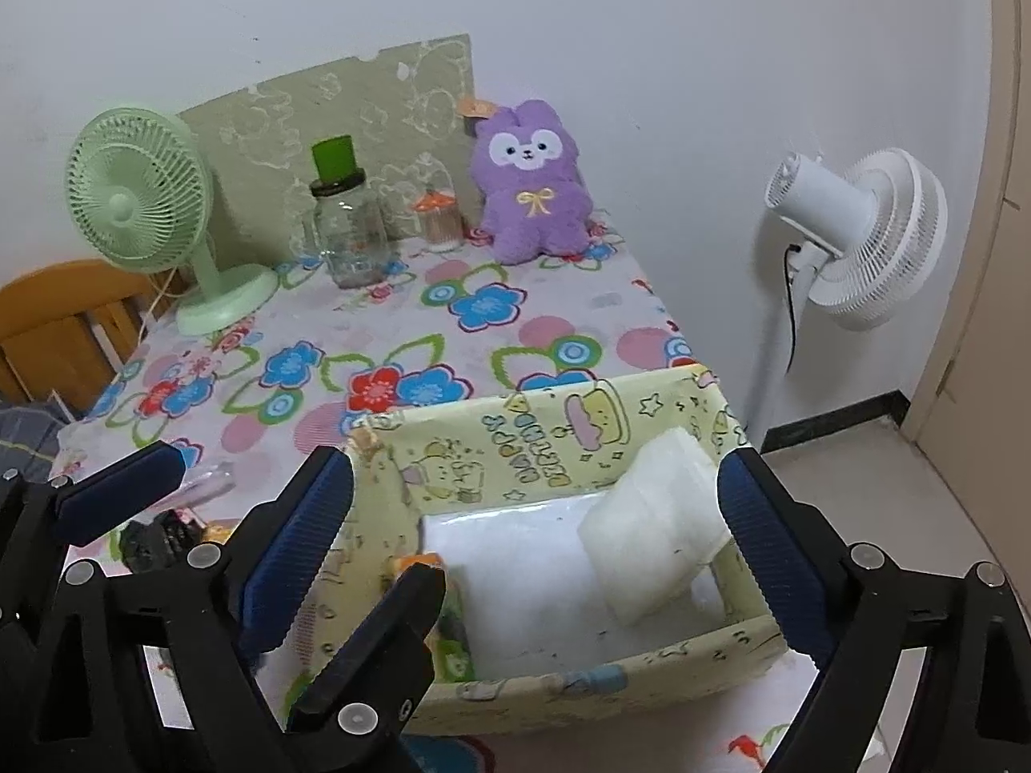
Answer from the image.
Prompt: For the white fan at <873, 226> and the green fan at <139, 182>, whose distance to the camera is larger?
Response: the white fan

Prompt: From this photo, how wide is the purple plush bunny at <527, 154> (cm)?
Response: about 12.1 cm

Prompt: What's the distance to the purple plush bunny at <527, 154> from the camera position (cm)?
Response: about 58.3 cm

